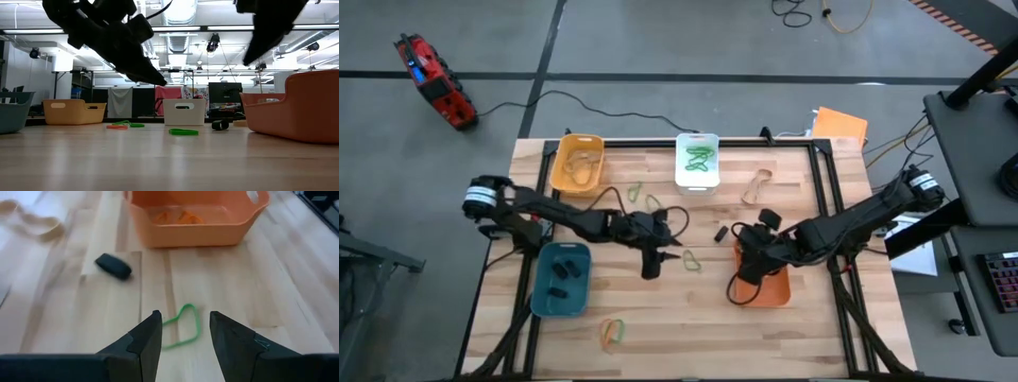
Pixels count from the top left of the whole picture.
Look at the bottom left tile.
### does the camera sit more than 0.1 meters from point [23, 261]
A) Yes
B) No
A

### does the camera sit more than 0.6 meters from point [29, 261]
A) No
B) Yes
A

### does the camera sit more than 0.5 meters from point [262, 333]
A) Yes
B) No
B

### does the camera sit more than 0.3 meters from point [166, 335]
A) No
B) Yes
A

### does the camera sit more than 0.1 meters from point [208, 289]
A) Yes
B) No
A

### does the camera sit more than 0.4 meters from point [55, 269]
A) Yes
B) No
B

